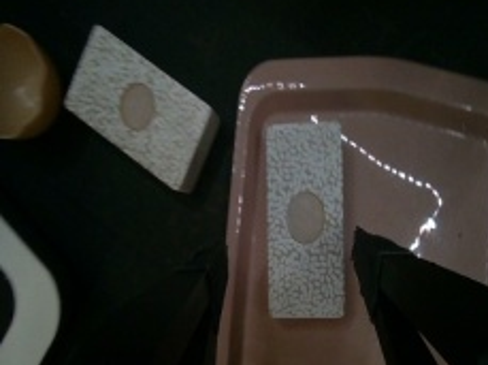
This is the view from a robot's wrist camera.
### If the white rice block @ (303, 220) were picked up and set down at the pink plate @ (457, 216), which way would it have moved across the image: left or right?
right

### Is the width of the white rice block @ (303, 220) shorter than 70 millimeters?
Yes

